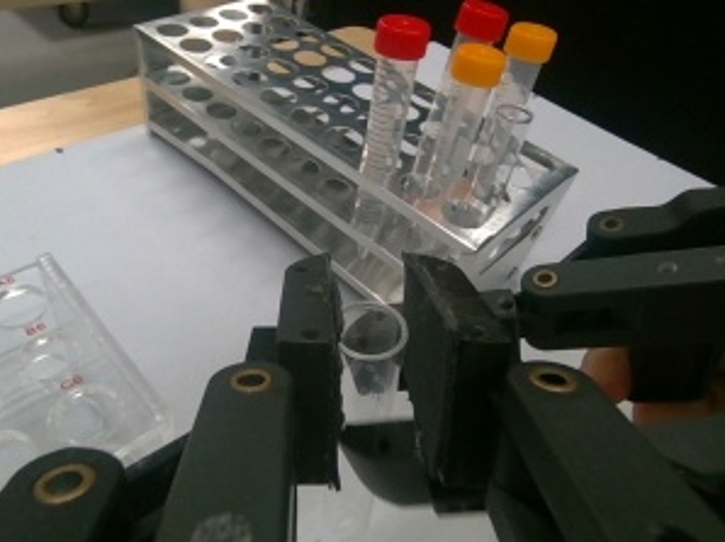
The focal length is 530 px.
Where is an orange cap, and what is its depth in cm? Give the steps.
Position in the image: (531, 42)
Edges: (509, 36), (551, 48)
Apparent size = √((551 - 509)² + (48 - 36)²) = 44 px
True size ≈ 2.0 cm
Distance from the camera = focal length × true size / apparent size = 530 × 2.0 / 44 = 24.1 cm
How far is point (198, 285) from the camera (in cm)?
27.7
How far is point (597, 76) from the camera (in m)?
0.950
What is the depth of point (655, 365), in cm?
13.6
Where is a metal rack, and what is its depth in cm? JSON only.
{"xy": [259, 83], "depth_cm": 28.2}
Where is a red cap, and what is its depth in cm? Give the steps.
Position in the image: (402, 30)
Edges: (375, 37), (429, 37)
Apparent size = 429 - 375 = 54 px
True size ≈ 2.1 cm
Distance from the camera = focal length × true size / apparent size = 530 × 2.1 / 54 = 20.6 cm
